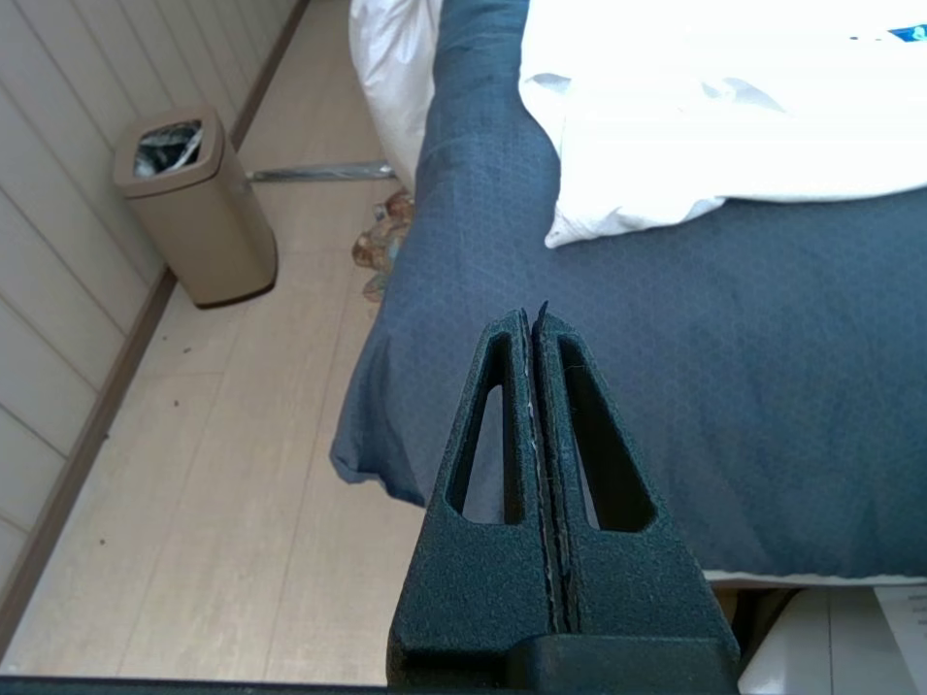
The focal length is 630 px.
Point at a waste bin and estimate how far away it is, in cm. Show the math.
Location: (190, 211)
Opposite edges: (153, 118), (236, 302)
Span in the image = sqrt((236 - 153)^2 + (302 - 118)^2) = 202 px
Actual span ≈ 40.9 cm
Distance from the camera = focal length * actual span / span in the image = 630 * 40.9 / 202 = 127.6 cm
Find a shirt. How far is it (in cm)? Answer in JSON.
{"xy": [726, 123], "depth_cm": 38.7}
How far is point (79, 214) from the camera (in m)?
1.210
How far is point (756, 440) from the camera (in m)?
0.382
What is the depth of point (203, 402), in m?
1.292
